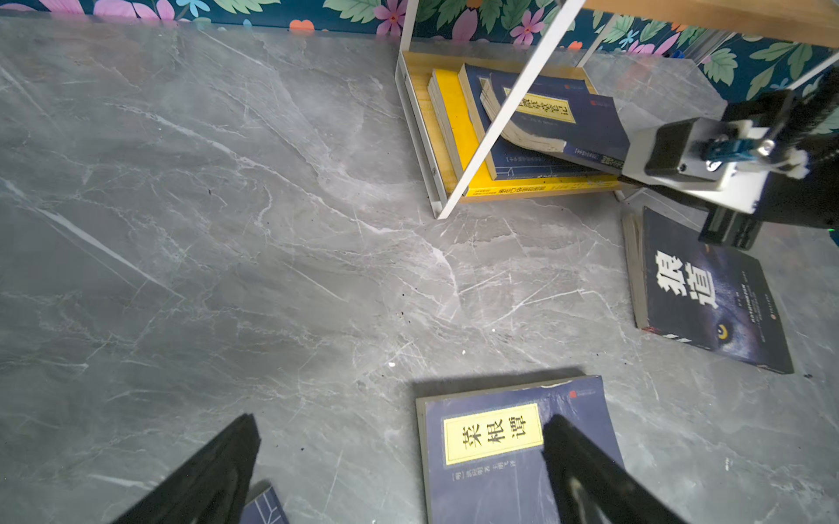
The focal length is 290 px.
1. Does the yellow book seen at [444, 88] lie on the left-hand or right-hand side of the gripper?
Right.
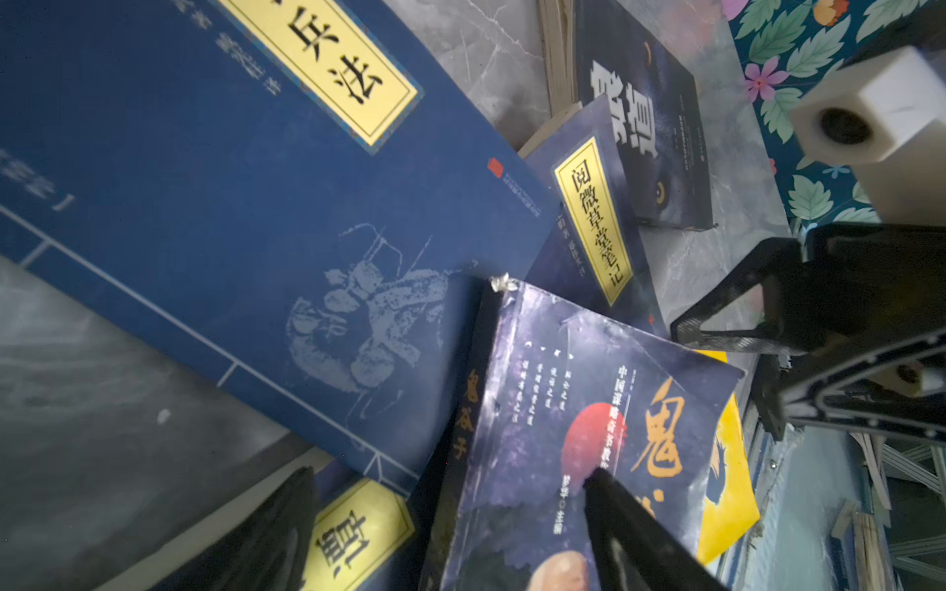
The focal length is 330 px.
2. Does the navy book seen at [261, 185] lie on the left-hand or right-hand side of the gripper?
Left.
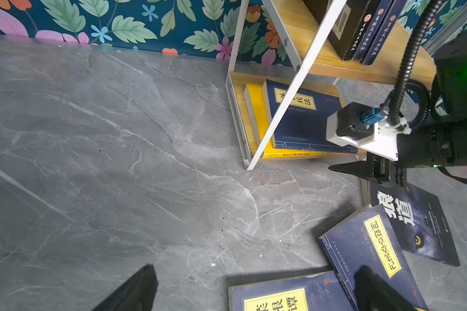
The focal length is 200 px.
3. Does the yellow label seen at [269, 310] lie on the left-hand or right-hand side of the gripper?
Right.
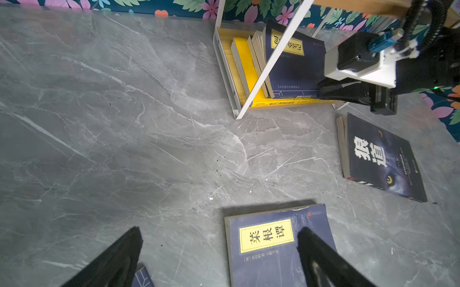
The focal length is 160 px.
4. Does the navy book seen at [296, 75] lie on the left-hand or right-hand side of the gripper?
Right.
